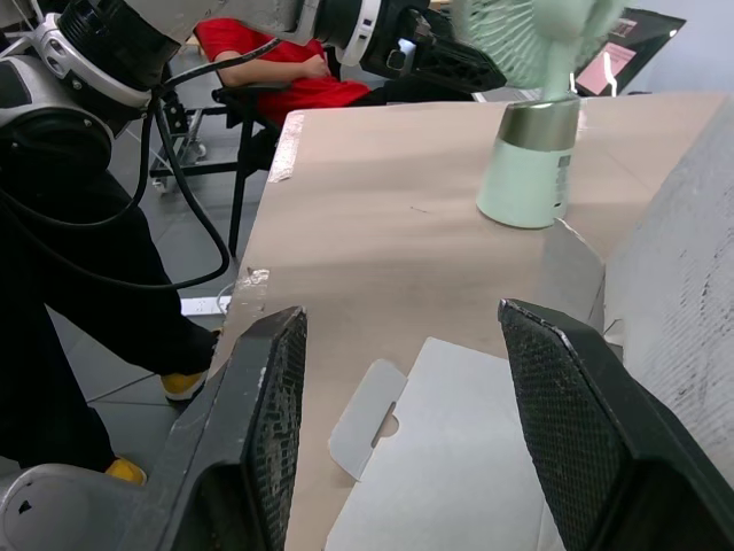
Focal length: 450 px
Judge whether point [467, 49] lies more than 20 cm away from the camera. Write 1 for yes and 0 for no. 1
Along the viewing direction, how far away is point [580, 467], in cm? 6.7 cm
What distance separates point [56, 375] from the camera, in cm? 72.9 cm
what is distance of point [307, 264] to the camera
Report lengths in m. 0.353 m
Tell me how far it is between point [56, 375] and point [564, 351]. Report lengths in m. 0.865 m
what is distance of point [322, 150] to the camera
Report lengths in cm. 53.5 cm
